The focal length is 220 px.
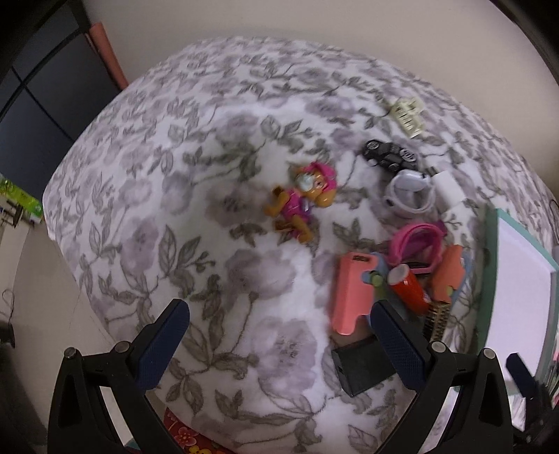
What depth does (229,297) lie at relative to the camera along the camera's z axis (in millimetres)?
190

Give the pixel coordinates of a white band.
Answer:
(408, 195)

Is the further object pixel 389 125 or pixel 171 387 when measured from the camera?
pixel 389 125

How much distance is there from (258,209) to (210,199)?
0.057m

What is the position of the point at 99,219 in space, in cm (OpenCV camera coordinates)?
(-26.3, -3.0, 23.4)

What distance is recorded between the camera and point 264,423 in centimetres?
14.6

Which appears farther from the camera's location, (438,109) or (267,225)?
(438,109)

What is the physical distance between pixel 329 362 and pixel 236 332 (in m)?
0.088

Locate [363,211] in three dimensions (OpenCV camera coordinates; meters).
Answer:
(0.088, -0.029, 0.208)

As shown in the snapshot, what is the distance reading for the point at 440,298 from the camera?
153 millimetres

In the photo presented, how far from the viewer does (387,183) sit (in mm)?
217

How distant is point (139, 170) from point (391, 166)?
33.5 centimetres

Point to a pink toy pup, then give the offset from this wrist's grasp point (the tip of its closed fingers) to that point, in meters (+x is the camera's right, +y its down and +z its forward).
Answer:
[304,202], offset (0.023, -0.067, 0.055)

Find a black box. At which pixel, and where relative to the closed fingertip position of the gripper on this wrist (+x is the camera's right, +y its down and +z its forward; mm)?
(363, 366), offset (66, 64, 6)

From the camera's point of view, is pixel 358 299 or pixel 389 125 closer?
pixel 358 299

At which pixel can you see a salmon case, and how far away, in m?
[351,290], 0.166 m

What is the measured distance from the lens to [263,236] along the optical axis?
0.207m

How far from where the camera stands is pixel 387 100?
0.267m

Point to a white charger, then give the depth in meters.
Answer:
(450, 190), 0.182 meters

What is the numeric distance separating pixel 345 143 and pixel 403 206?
109 millimetres

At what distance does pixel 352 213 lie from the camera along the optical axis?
8.21 inches

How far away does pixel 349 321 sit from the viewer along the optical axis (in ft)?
0.517

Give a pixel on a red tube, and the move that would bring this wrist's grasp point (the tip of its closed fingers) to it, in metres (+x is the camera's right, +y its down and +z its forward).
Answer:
(408, 287), offset (0.104, 0.004, 0.015)
